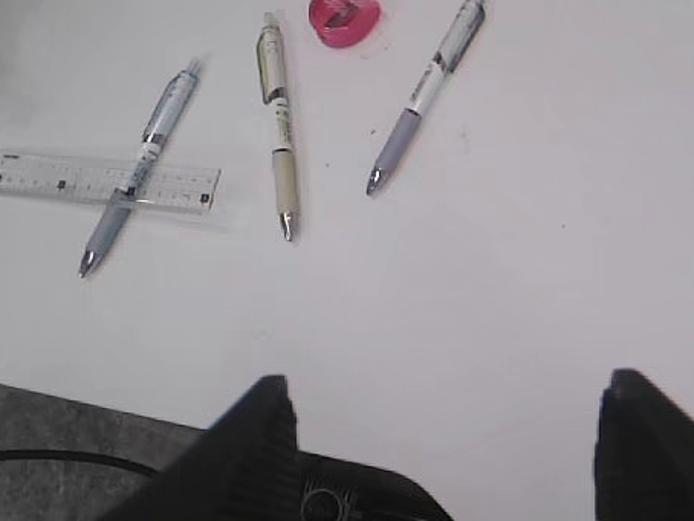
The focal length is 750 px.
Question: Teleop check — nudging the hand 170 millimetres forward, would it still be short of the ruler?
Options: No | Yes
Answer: Yes

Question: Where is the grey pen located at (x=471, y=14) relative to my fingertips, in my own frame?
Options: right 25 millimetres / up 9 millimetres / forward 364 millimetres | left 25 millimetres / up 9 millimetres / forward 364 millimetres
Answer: right 25 millimetres / up 9 millimetres / forward 364 millimetres

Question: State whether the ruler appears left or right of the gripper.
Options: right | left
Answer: left

